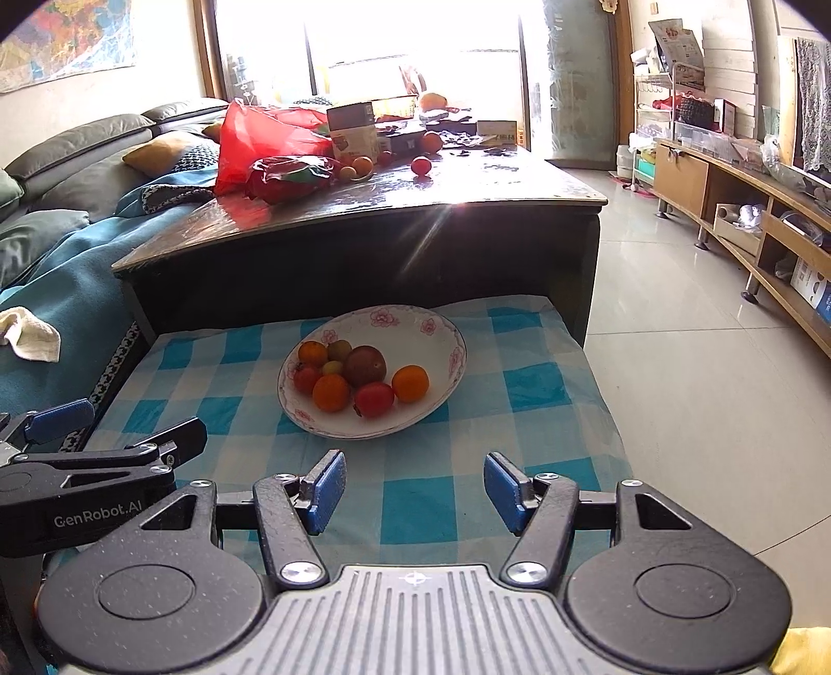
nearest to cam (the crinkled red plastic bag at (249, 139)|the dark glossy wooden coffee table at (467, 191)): The dark glossy wooden coffee table.
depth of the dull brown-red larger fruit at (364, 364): 13 inches.
